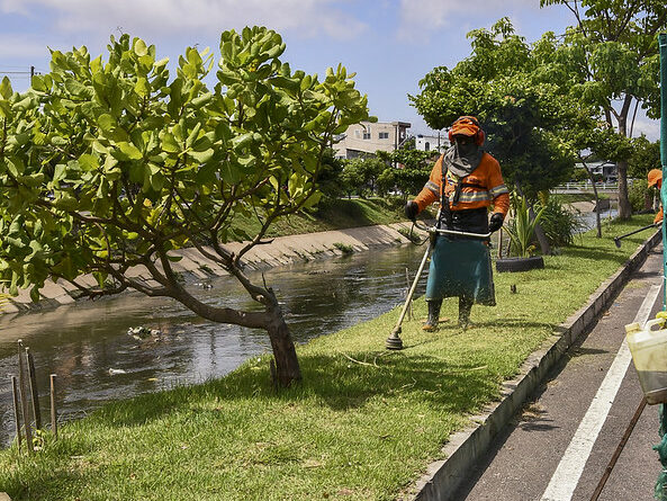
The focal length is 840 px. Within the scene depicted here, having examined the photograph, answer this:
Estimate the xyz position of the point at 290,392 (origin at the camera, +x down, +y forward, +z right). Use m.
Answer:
(1.07, 6.35, -0.32)

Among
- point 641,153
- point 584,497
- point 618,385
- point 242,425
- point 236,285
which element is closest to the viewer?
point 584,497

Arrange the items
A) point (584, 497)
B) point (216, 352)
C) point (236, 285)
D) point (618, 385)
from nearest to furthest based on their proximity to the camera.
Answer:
point (584, 497) → point (618, 385) → point (216, 352) → point (236, 285)

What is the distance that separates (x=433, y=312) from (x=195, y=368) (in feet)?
10.4

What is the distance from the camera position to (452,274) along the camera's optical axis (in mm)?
9009

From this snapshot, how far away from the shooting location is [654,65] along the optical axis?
2788 centimetres

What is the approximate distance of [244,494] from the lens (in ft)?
14.0

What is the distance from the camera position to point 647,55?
99.2 feet

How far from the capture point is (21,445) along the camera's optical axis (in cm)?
506

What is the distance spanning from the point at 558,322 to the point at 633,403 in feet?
9.76

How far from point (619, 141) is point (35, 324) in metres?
16.9

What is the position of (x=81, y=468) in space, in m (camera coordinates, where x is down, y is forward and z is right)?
(1.24, 4.73, -1.43)

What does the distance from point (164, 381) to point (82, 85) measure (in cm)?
539

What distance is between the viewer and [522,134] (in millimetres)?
18160

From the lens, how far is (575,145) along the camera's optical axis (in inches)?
862

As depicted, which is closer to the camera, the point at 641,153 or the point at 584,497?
the point at 584,497

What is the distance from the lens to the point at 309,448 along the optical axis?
499 cm

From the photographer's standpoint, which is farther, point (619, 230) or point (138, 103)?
point (619, 230)

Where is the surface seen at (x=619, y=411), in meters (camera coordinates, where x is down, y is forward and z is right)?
(1.17, 6.25, 2.08)

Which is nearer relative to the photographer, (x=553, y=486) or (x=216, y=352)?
(x=553, y=486)

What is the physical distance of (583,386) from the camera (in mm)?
7104

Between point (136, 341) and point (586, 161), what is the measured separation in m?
16.7

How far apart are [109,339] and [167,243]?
284 inches
